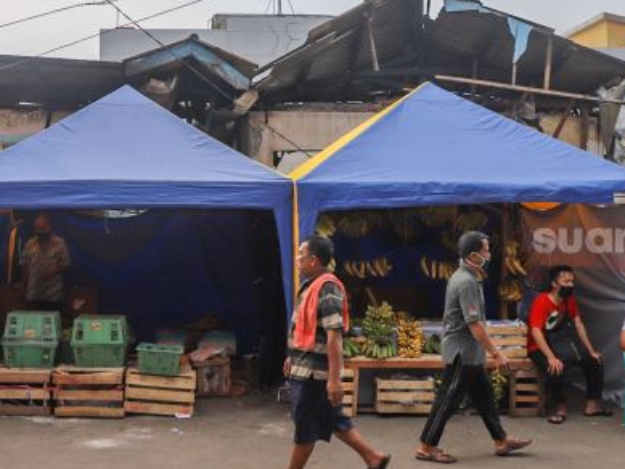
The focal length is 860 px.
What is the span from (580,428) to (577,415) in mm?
588

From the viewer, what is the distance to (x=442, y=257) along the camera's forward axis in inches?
431

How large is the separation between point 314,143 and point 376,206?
18.0ft

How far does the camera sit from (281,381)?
10.2 metres

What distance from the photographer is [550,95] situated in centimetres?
1392

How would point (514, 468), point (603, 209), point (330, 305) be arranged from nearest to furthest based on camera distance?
point (330, 305) → point (514, 468) → point (603, 209)

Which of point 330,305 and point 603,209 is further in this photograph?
point 603,209

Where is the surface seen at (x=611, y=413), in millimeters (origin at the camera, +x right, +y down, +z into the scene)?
(3023, 1816, 8918)

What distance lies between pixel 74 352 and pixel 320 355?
3.84 meters

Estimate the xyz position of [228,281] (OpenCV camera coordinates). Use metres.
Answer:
(-1.13, 0.64, 11.61)

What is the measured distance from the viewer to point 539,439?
7.85 meters

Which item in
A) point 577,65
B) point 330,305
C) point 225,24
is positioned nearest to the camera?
point 330,305

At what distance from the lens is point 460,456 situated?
7125mm

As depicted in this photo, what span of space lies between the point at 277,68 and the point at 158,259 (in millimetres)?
3366

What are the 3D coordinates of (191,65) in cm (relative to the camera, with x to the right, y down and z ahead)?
(-181, -254, 1288)

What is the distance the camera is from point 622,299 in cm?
961

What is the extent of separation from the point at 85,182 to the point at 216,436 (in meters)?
2.71

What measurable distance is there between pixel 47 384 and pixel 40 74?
5.98m

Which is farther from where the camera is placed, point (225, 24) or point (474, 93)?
point (225, 24)

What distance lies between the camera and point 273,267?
1125 centimetres

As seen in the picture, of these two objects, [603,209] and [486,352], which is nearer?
[486,352]

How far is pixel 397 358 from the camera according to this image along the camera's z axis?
8674 mm

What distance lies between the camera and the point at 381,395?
8.59 metres
